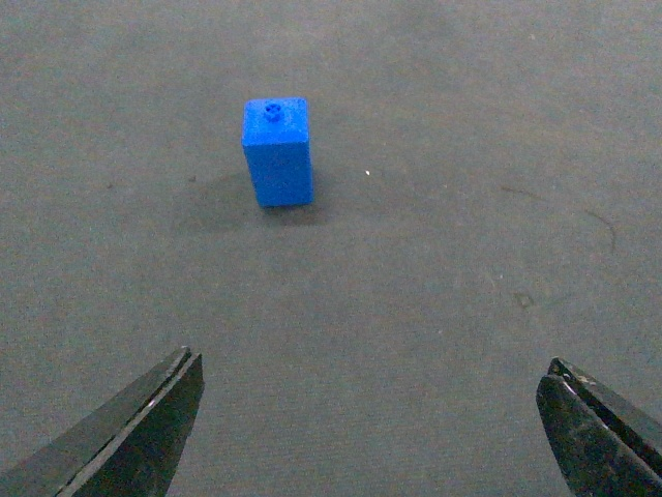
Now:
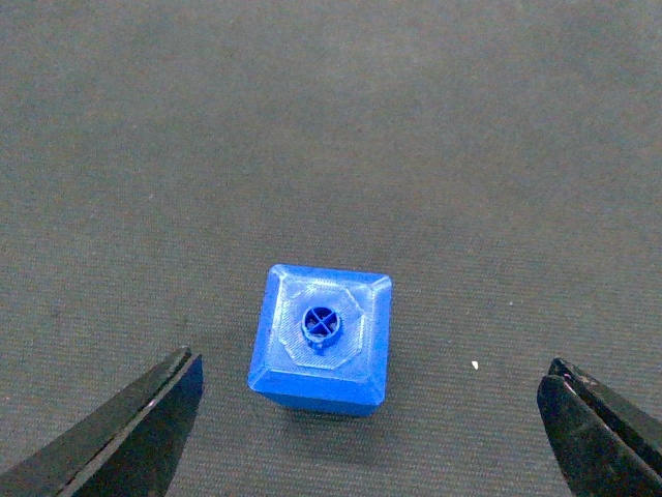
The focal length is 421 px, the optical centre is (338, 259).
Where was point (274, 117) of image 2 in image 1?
[231, 73]
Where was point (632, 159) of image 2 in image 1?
[446, 71]
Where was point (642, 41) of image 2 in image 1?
[448, 14]
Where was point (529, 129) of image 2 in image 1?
[386, 63]
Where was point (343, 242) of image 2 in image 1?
hidden
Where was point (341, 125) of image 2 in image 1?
[273, 73]
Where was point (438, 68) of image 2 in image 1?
[328, 39]
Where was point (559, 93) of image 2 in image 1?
[402, 44]
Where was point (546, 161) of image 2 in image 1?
[397, 76]
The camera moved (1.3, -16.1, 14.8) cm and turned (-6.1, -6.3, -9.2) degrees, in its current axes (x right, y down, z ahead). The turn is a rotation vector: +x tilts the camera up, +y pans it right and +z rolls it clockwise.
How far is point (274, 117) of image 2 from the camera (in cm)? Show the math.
In image 1: (231, 73)
Lens distortion: small
Corrected for the turn = (231, 73) rotated by (6.1, 6.3, 9.2) degrees = (310, 9)
Disparity in y = 9 - 117 = -108 px
Pixels from centre = 9 - 259 = -250 px
Depth = (focal length * move down - pixels from centre * move ahead) / disparity = (421 * (-16.1) - (-250) * 14.8) / (-108) = (-6778.1 - (-3700)) / (-108) = -3078.1 / (-108) = 28.5 cm
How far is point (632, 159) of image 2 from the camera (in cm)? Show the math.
In image 1: (446, 71)
Lens distortion: small
Corrected for the turn = (446, 71) rotated by (6.1, 6.3, 9.2) degrees = (540, 31)
Disparity in y = 31 - 159 = -128 px
Pixels from centre = 31 - 259 = -228 px
Depth = (focal length * move down - pixels from centre * move ahead) / disparity = (421 * (-16.1) - (-228) * 14.8) / (-128) = (-6778.1 - (-3374.4)) / (-128) = -3403.7 / (-128) = 26.6 cm
